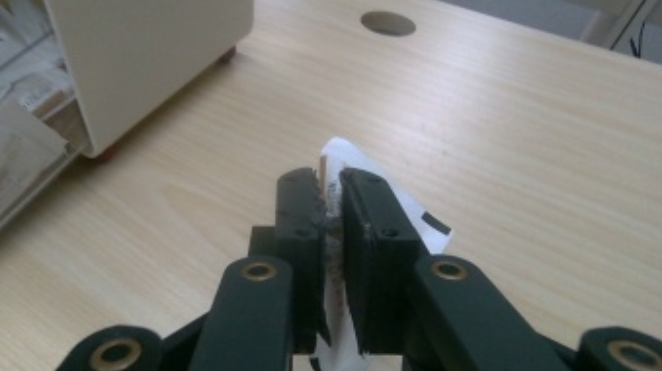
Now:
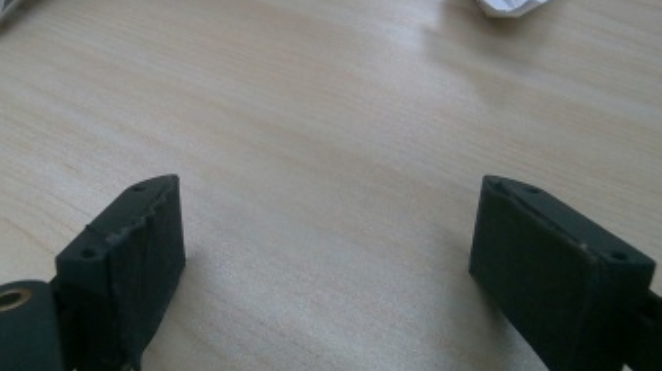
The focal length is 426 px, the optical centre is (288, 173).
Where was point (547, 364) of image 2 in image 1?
on the gripper
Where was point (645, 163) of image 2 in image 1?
out of view
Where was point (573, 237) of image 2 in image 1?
on the gripper
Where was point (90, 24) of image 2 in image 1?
out of view
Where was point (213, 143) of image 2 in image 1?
out of view
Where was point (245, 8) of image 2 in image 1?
hidden
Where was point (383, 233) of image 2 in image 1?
out of view
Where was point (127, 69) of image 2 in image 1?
out of view
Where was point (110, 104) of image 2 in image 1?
out of view
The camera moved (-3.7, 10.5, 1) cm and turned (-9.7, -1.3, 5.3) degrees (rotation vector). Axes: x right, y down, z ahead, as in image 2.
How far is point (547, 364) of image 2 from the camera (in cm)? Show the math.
Same point in image 1: it moves with the camera, so can't triangulate
Depth by eye ≈ 6.9 cm
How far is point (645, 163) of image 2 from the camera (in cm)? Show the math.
Same point in image 1: out of view, so can't triangulate
Depth by eye ≈ 12.5 cm
